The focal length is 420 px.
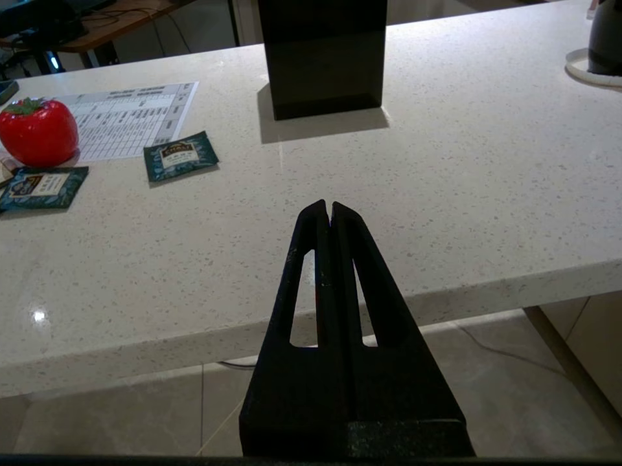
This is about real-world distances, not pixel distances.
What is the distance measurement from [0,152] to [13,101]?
18.4 cm

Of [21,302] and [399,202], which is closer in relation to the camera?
[21,302]

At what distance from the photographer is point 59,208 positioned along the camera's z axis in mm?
373

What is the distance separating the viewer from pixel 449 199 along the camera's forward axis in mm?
365

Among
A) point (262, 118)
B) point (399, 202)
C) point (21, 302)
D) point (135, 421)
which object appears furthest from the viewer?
point (135, 421)

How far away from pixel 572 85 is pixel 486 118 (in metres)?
0.13

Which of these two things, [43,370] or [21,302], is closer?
[43,370]

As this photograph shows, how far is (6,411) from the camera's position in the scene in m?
1.11

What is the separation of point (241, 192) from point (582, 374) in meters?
1.21

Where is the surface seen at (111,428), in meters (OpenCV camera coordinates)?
(-0.576, 0.564, 1.182)

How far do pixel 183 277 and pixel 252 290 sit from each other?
0.05 metres

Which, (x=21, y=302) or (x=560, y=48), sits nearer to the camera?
(x=21, y=302)

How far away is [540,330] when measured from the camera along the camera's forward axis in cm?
128.4

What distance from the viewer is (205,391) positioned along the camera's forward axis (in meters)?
1.24

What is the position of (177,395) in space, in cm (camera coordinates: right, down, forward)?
(-40.0, 48.6, 123.9)

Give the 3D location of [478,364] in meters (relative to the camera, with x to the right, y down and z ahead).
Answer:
(0.480, 0.379, 1.226)

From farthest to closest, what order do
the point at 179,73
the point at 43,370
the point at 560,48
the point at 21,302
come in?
the point at 179,73, the point at 560,48, the point at 21,302, the point at 43,370

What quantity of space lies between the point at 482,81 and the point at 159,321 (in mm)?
473

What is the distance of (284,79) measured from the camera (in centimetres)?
47.0

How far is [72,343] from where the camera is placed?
26.3cm

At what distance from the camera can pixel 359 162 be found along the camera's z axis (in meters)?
0.42

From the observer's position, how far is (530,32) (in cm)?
63.6

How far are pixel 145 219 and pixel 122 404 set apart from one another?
43.36 inches
